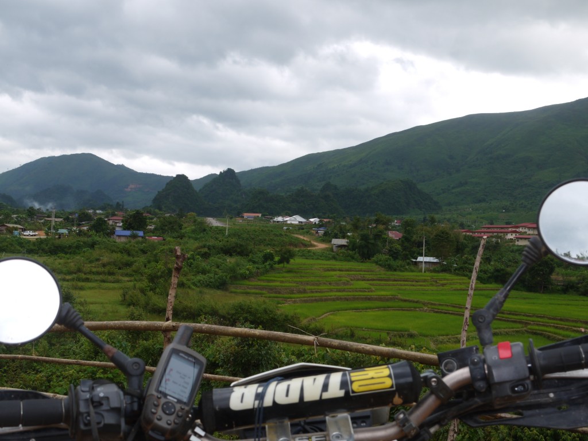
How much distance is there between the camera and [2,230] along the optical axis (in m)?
36.9

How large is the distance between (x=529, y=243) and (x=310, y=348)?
5761 millimetres

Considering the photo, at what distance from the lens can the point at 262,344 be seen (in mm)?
5723

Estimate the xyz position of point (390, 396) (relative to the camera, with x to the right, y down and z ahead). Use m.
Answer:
(0.20, 0.36, 0.93)

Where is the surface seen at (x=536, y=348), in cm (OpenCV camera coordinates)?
(51, 27, 95)

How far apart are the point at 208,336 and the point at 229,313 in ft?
34.8

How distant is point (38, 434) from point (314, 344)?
1.69 meters

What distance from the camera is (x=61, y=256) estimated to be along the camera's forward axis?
99.7ft

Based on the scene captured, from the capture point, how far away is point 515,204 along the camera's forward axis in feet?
239

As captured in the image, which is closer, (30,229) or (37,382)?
(37,382)

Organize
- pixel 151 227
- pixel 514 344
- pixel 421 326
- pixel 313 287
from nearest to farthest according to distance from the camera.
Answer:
1. pixel 514 344
2. pixel 421 326
3. pixel 313 287
4. pixel 151 227

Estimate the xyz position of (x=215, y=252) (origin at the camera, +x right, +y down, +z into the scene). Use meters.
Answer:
(-6.11, 2.48, 35.22)

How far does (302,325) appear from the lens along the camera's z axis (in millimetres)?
18047

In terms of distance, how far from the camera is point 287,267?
3341 cm

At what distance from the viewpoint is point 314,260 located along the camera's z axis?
38.2m

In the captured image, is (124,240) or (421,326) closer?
(421,326)

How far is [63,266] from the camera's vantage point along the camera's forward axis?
2675 cm

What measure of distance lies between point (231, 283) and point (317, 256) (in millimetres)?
13997

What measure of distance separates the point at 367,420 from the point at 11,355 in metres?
3.57

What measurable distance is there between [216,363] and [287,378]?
5841 millimetres

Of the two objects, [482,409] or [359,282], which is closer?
[482,409]

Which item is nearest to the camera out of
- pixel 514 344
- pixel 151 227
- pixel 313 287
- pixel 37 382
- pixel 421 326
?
pixel 514 344

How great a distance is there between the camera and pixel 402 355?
2314 millimetres
